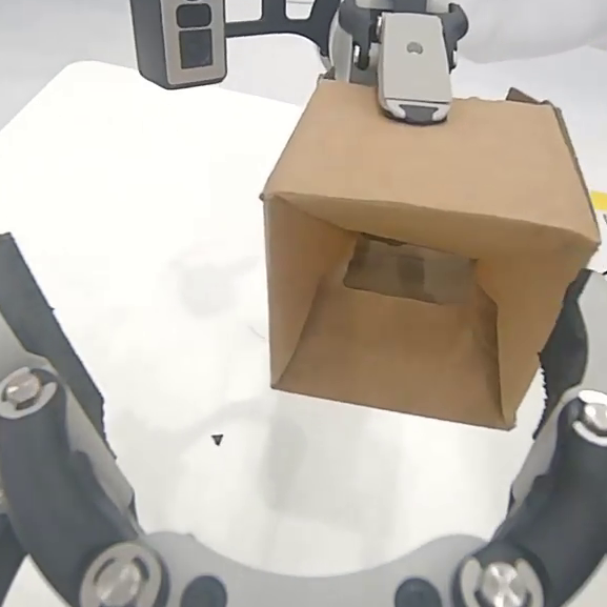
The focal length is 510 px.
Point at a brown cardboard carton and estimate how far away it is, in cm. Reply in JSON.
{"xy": [399, 332], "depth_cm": 17.1}
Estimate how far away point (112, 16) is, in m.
2.058
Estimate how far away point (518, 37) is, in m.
0.311
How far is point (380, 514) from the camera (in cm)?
31.0
